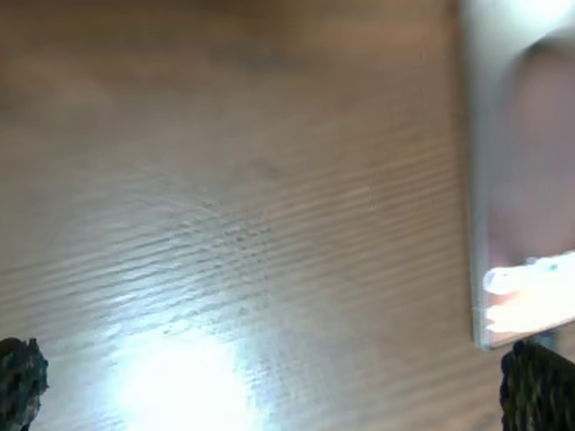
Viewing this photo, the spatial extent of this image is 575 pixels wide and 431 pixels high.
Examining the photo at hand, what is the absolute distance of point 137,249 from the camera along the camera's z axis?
17.2 centimetres

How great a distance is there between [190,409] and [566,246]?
185 mm

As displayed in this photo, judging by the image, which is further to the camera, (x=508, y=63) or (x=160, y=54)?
(x=508, y=63)

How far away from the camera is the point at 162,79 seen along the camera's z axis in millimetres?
160

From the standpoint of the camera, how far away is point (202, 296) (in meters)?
0.185

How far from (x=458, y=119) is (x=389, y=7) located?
5.4cm

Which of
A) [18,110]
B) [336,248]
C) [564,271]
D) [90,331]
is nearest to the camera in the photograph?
[18,110]

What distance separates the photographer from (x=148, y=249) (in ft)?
0.568

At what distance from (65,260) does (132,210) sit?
2.7 cm

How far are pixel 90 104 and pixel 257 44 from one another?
5.8 centimetres

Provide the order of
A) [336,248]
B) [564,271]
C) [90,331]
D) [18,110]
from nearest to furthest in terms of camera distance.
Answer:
[18,110]
[90,331]
[336,248]
[564,271]

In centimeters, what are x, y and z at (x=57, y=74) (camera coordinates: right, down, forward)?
(-7.0, -4.3, 14.9)

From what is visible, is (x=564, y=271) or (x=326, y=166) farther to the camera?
(x=564, y=271)

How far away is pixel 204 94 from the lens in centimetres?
16.6

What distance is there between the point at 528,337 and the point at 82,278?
204mm

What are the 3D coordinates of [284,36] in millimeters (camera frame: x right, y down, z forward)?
(-1, -61, 171)

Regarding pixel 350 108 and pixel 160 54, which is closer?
pixel 160 54

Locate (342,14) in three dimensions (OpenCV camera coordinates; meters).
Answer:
(0.019, -0.070, 0.176)

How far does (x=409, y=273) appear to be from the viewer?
8.44 inches

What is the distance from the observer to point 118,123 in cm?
15.9

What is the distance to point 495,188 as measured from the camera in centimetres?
22.0

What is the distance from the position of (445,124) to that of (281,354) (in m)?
0.112

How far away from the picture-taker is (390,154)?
197 mm
